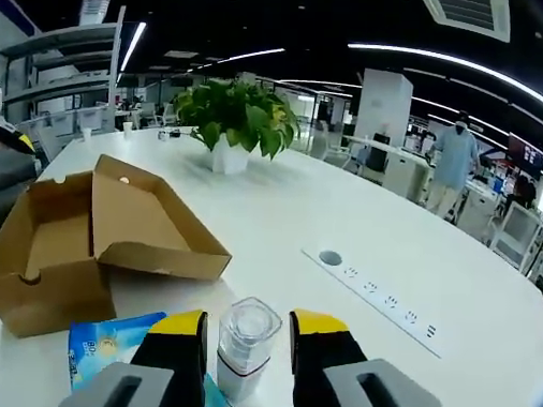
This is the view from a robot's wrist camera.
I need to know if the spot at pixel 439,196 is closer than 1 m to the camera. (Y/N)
N
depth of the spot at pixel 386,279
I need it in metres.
0.33
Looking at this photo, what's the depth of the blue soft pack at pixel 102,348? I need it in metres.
0.12
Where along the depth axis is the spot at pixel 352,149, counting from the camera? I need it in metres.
4.31
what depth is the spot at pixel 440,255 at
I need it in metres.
0.42
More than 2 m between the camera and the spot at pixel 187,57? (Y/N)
Y
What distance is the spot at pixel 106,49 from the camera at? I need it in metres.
2.08
